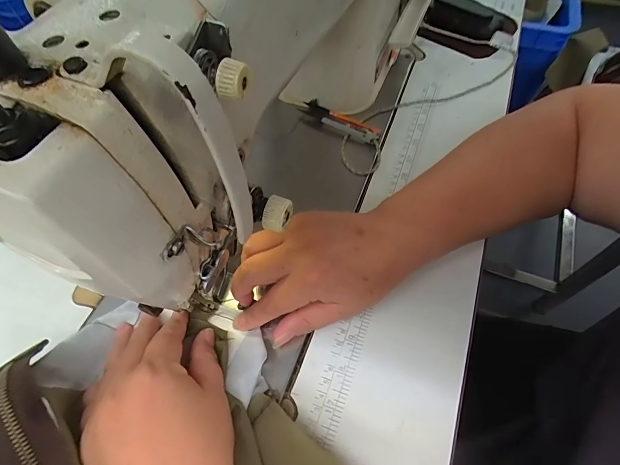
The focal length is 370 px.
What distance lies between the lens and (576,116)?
0.30 metres

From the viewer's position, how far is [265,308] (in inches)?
10.76

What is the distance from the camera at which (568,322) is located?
95.5 cm

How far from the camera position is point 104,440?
0.21m

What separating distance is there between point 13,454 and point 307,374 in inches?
7.04

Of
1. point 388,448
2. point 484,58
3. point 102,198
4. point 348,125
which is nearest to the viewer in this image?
point 102,198

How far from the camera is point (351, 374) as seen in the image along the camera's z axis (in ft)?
0.92

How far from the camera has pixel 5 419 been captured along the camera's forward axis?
0.20 meters

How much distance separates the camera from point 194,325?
0.29 meters

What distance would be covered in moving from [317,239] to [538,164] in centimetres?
18.7

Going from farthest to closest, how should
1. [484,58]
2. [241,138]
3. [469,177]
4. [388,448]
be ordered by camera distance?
[484,58], [469,177], [388,448], [241,138]

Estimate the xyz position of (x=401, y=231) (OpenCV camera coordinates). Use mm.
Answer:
(69, -1, 276)

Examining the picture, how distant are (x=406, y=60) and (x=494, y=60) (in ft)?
0.36

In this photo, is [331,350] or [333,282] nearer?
[333,282]

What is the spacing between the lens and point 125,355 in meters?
0.25

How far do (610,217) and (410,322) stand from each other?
0.20 metres

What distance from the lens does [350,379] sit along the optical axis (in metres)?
0.28

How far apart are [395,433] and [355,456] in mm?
32

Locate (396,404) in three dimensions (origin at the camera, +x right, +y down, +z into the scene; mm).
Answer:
(63, 125, 267)

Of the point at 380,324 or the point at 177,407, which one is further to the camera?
the point at 380,324

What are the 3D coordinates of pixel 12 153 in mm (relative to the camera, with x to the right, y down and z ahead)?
(-91, -24, 113)

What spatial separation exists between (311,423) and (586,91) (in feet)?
1.18

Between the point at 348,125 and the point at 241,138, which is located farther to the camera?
the point at 348,125
